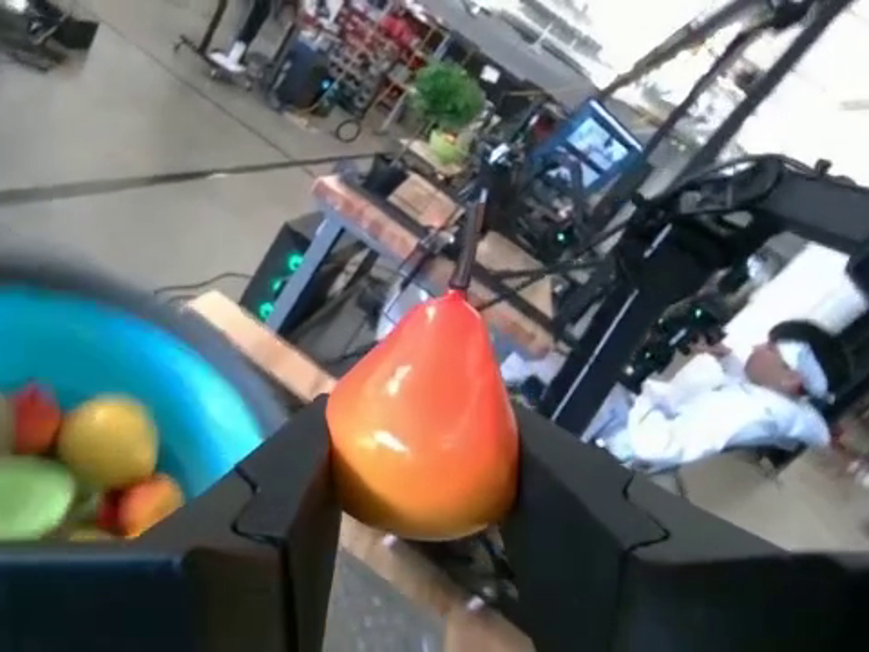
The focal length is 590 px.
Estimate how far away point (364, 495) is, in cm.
8.2
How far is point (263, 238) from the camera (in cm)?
328.7
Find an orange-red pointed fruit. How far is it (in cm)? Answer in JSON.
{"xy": [424, 426], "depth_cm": 7.9}
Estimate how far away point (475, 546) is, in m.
0.608
